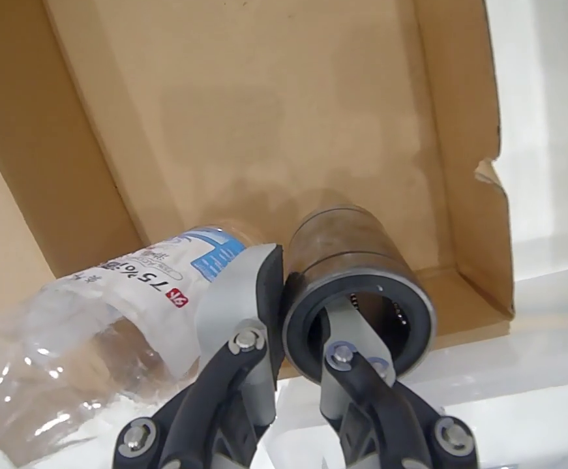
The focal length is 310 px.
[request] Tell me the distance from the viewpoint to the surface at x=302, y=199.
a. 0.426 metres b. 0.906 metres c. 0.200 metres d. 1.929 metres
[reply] c
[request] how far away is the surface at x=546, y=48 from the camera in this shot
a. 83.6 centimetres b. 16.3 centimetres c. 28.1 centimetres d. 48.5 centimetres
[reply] b
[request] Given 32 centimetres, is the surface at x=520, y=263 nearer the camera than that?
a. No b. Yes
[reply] b
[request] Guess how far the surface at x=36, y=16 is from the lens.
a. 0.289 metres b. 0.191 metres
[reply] b
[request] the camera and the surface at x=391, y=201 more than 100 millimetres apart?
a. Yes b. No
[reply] a
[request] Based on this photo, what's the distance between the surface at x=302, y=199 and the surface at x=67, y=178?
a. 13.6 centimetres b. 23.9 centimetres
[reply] a
